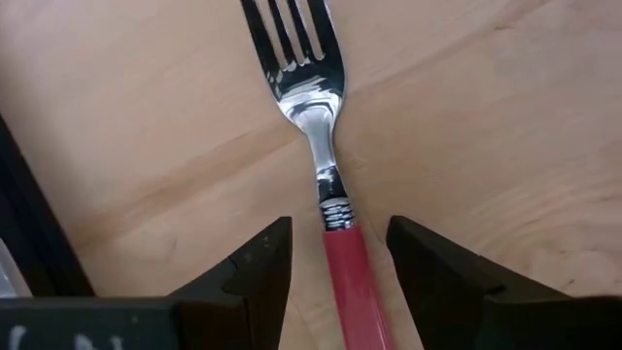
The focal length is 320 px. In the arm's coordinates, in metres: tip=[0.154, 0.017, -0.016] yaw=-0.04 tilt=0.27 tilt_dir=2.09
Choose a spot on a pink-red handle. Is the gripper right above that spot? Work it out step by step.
Pink-red handle: pixel (352, 286)
Spot straight below the gripper: (342, 232)
Error right in the picture: about 0.005 m
Error up in the picture: about -0.015 m
Picture right, in the arm's axes = (cos(yaw), sin(yaw)) = (cos(-0.04), sin(-0.04)) = (0.999, -0.040)
Picture up, in the arm's axes = (-sin(yaw), cos(yaw)) = (0.040, 0.999)
Move = error right * picture right + error up * picture up = 0.005 * (0.999, -0.040) + (-0.015) * (0.040, 0.999) = (0.004, -0.015) m
Goal = tip + move = (0.154, 0.017) + (0.004, -0.015) = (0.158, 0.002) m
Length of the move = sqrt(0.004^2 + (-0.015)^2) = 0.016 m
Lined up (within 0.02 m)? 0.016 < 0.02, so yes
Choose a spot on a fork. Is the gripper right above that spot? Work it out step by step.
Fork: pixel (311, 87)
Spot straight below the gripper: (342, 232)
Error right in the picture: about -0.010 m
Error up in the picture: about 0.049 m
Picture right, in the arm's axes = (cos(yaw), sin(yaw)) = (cos(-0.04), sin(-0.04)) = (0.999, -0.040)
Picture up, in the arm's axes = (-sin(yaw), cos(yaw)) = (0.040, 0.999)
Move = error right * picture right + error up * picture up = -0.010 * (0.999, -0.040) + 0.049 * (0.040, 0.999) = (-0.008, 0.049) m
Goal = tip + move = (0.154, 0.017) + (-0.008, 0.049) = (0.146, 0.066) m
Length of the move = sqrt((-0.008)^2 + 0.049^2) = 0.050 m
Lined up (within 0.02 m)? 0.050 >= 0.02, so no
